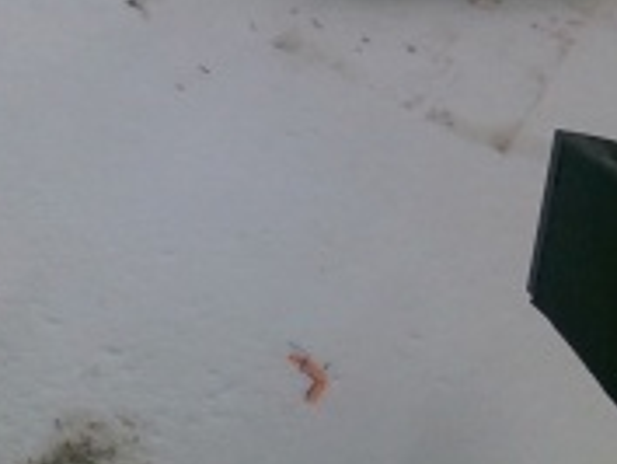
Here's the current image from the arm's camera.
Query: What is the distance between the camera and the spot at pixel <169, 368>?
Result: Somewhere near 0.152 m.
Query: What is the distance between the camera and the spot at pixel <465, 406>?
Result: Somewhere near 0.159 m.
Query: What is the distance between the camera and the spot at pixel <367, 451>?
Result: Somewhere near 0.149 m.
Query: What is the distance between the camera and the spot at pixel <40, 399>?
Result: Somewhere near 0.142 m.
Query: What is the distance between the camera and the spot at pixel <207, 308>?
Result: Somewhere near 0.163 m.
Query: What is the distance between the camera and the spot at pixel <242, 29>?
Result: Somewhere near 0.236 m.
